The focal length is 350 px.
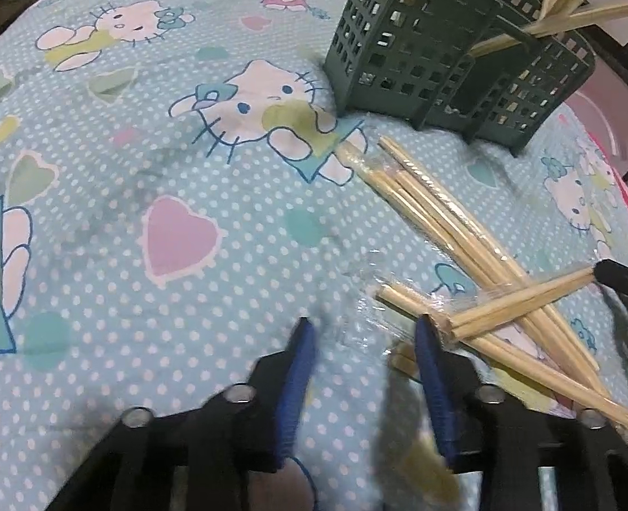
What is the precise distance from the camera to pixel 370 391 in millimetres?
117

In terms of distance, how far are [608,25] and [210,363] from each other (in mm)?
1563

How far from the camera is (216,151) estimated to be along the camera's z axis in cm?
15.4

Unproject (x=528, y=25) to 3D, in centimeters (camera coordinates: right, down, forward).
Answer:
(13.0, -14.7, 15.2)

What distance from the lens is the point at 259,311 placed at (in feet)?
0.398

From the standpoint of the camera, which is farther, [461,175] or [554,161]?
[554,161]

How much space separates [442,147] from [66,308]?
0.228 m

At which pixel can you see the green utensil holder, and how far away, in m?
(445, 52), 0.172 m

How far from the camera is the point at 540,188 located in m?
0.237

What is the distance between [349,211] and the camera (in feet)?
0.520

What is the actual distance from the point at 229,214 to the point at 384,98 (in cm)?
13.0

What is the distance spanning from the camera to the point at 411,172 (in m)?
0.187

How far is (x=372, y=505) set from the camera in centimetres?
9.3

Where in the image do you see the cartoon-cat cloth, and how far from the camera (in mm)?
(133, 170), 135 mm

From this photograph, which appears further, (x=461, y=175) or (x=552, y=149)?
(x=552, y=149)

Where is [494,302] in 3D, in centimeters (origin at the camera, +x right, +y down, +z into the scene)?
(8.1, 2.2, 14.1)

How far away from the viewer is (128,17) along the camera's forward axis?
203 mm

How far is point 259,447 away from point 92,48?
25.5 cm

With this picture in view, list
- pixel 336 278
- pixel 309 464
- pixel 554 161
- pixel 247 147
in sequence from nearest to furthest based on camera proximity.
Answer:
pixel 309 464, pixel 336 278, pixel 247 147, pixel 554 161
